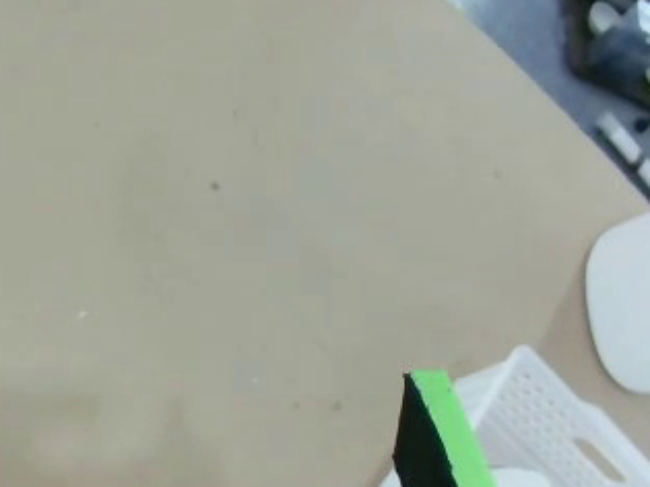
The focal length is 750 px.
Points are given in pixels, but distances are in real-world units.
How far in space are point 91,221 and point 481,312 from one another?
26.3 cm

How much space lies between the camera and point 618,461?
0.434 metres

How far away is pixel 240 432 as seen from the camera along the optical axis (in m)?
0.422

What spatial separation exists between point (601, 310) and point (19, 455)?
0.399 m

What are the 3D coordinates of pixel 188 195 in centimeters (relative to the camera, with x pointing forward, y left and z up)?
(44.5, 8.2, 2.9)

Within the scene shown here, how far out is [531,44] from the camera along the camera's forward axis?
5.953ft

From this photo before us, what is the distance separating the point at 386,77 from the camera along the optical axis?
52.2 cm

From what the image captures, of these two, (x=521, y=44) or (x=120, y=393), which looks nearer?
(x=120, y=393)

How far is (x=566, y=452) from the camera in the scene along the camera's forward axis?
0.459 m

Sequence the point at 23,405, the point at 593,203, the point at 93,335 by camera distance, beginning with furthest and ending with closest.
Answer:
the point at 593,203 > the point at 93,335 > the point at 23,405

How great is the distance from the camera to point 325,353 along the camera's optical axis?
1.486 ft

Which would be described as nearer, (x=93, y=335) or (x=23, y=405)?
(x=23, y=405)

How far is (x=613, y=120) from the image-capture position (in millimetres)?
1841

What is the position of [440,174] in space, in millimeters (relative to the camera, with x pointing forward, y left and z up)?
(517, -81, 47)

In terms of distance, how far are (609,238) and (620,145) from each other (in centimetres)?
143.7

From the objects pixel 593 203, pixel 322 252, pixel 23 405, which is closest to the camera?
pixel 23 405

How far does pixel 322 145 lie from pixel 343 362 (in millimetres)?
141

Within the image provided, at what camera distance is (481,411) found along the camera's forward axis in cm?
40.0

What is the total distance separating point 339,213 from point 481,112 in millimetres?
149

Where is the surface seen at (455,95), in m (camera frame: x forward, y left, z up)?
(0.541, -0.098, 0.107)

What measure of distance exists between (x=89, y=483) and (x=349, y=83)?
0.309 meters

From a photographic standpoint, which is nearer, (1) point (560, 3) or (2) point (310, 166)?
(2) point (310, 166)

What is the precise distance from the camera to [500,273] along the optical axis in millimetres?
516
